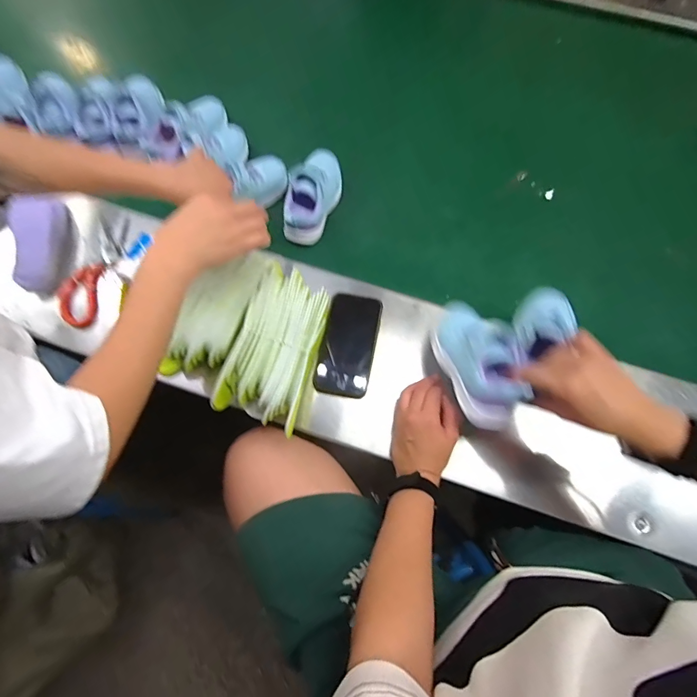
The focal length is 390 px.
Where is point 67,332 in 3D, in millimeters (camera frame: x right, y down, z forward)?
(-422, -23, 586)

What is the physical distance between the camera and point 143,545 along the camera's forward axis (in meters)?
1.094

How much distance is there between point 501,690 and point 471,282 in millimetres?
512

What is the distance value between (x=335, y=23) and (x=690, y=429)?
122.6 cm

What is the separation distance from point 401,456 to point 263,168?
506mm

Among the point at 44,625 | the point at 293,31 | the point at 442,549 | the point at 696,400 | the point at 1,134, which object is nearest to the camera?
the point at 1,134

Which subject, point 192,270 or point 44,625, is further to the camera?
point 44,625

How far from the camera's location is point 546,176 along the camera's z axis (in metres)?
0.881

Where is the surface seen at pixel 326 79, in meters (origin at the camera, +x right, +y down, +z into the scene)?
(-0.066, -0.800, 1.162)

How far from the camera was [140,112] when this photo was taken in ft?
2.193

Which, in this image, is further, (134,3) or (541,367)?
(134,3)

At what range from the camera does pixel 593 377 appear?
383 mm

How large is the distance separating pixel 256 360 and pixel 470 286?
36.6 centimetres

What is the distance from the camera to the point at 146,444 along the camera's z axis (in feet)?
3.791

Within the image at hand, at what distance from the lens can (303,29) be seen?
108.6cm

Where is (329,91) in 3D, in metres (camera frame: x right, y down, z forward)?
(-0.057, -0.776, 1.182)

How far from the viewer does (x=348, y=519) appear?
0.471 m

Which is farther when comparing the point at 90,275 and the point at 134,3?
the point at 134,3

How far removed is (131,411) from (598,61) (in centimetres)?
99.7

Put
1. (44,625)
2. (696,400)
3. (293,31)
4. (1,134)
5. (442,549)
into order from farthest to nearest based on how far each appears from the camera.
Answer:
(293,31)
(44,625)
(442,549)
(696,400)
(1,134)

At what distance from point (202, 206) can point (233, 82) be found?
1.063 m

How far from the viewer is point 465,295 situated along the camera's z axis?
632 mm

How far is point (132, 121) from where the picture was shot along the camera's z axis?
0.666m
